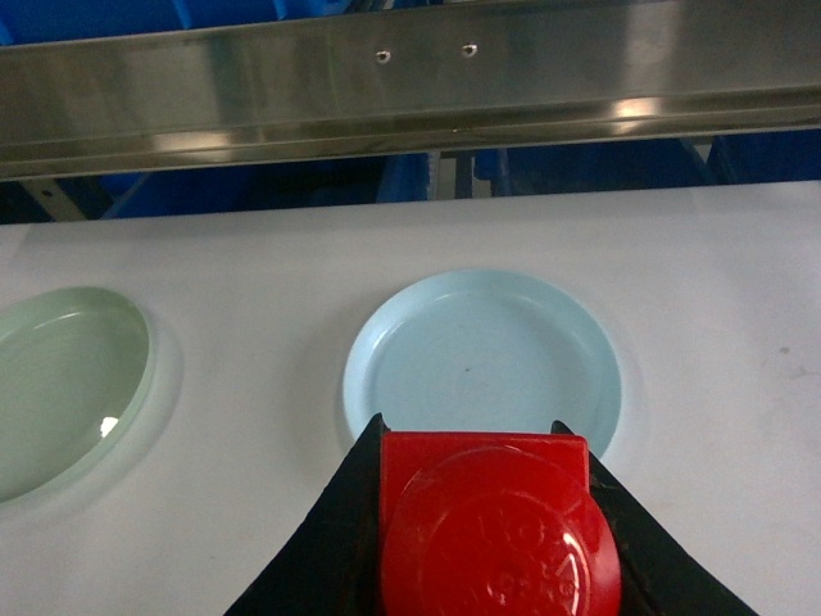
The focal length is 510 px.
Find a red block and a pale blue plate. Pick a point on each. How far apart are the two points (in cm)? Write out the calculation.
Red block: at (494, 526), depth ≈ 6.1 cm
Pale blue plate: at (482, 353), depth ≈ 36.4 cm
Offset across the image ≈ 3.7 cm
Depth offset = 36.4 − 6.1 = 30.3 cm
Straight-line distance = √(offset across the image² + depth offset²) = √(3.7² + 30.3²) = 30.5 cm
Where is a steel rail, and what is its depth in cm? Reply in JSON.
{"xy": [411, 84], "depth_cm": 34.6}
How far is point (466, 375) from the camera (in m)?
0.356
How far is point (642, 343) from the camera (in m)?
0.361
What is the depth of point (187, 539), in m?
0.311
